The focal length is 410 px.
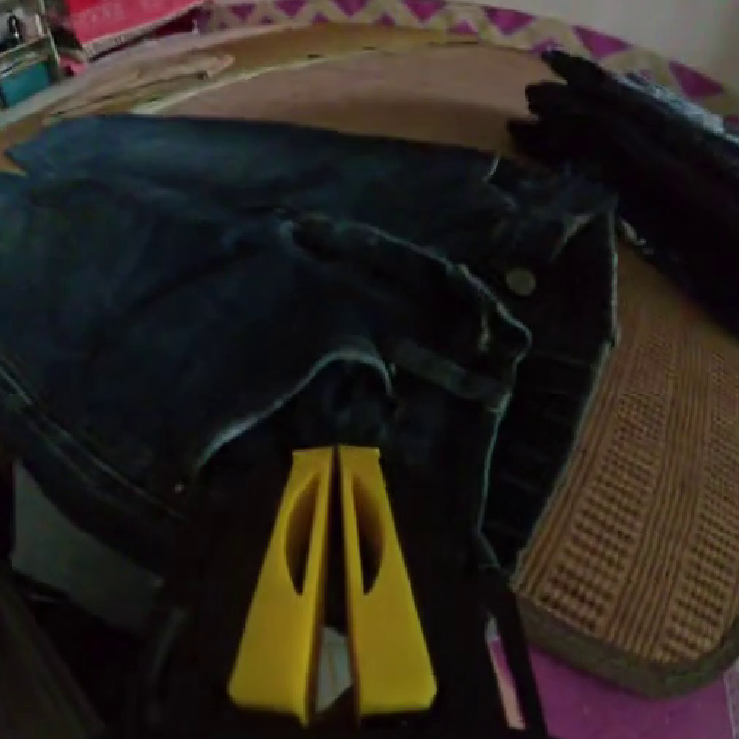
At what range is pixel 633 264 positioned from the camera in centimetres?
33.5

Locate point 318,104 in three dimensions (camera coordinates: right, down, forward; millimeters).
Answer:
(-71, -418, 586)

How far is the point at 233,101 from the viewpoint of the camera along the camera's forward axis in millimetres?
624

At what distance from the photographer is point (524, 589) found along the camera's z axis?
0.157 m

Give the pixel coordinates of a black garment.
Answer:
(687, 180)

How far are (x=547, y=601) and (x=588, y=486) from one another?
0.214 feet

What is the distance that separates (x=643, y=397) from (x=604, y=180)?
258 millimetres

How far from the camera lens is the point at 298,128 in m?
0.469

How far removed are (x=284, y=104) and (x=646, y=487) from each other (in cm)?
68.9

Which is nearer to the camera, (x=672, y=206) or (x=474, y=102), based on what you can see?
(x=672, y=206)

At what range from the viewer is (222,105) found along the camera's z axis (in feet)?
1.992

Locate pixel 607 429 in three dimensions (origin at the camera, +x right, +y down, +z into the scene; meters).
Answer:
(0.136, 0.029, 0.214)

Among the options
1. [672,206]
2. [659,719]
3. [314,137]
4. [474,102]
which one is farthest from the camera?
[474,102]

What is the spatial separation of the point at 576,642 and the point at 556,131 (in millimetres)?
481

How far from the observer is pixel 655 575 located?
0.516ft

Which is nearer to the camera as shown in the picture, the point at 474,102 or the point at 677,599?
the point at 677,599

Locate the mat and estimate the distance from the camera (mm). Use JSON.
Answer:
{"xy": [646, 497], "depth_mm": 186}

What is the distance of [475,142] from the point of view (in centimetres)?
48.4

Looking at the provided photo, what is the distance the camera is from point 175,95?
2.196 ft

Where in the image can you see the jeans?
(222, 280)
